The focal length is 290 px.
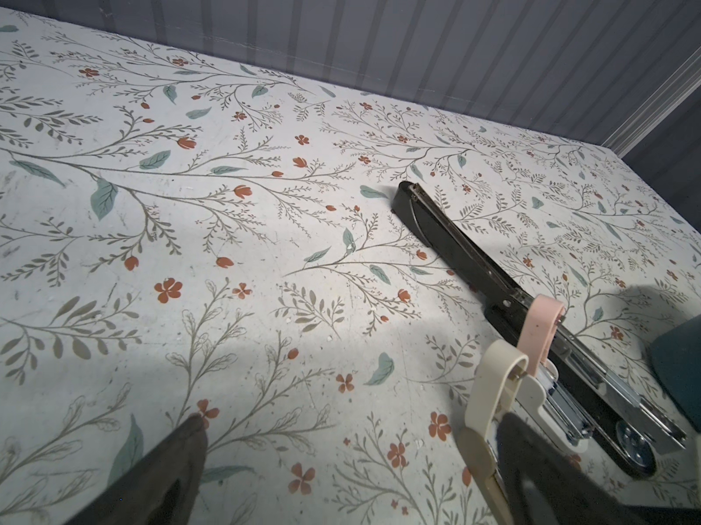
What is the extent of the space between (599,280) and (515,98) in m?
0.387

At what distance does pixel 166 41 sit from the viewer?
0.400 m

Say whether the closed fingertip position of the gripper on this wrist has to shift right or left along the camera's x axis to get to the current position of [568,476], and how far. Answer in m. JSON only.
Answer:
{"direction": "right", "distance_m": 0.051}

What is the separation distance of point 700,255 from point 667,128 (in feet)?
1.042

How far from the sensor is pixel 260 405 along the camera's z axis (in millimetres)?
173

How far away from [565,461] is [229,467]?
5.92 inches

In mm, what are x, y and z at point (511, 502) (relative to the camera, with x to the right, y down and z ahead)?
(48, 67, 88)

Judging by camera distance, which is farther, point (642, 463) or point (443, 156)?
point (443, 156)

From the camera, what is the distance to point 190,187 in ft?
0.816

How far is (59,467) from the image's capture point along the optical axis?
13.5 centimetres

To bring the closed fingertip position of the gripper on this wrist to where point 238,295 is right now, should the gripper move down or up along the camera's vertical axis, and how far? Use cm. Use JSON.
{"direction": "up", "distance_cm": 2.9}

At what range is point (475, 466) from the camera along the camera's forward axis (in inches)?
7.14

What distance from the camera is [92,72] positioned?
11.58 inches

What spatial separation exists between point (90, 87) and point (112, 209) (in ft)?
0.509

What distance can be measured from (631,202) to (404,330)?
557 millimetres

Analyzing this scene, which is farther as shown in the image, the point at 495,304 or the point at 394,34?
the point at 394,34

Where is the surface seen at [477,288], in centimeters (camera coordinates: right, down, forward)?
(11.5, 2.2, 26.8)

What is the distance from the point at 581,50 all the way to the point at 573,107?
11.7 centimetres

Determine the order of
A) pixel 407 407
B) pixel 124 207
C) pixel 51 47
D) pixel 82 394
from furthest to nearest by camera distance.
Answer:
pixel 51 47 → pixel 124 207 → pixel 407 407 → pixel 82 394

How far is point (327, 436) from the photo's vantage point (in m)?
0.173

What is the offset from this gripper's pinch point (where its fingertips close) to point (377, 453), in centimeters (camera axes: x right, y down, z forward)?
(1.6, 5.6, 8.2)

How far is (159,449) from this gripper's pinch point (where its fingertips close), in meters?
0.052

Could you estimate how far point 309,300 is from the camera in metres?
0.222

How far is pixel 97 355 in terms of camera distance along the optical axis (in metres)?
0.163

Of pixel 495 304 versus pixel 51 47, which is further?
pixel 51 47

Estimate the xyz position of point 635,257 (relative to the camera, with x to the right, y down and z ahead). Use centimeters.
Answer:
(39.6, -0.7, 40.8)

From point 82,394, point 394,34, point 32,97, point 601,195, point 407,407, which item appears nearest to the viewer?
point 82,394
